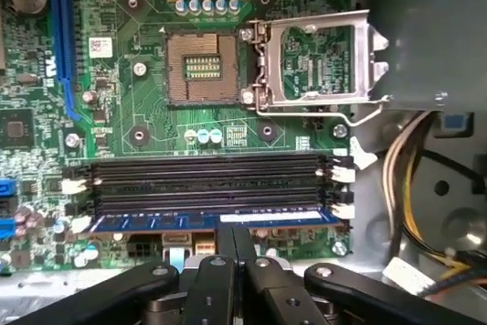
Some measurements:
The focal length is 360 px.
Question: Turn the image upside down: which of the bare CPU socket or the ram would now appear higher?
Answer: the ram

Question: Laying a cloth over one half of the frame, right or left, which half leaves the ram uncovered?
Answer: right

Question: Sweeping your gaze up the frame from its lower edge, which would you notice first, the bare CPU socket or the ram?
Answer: the ram

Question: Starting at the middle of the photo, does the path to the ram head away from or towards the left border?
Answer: towards

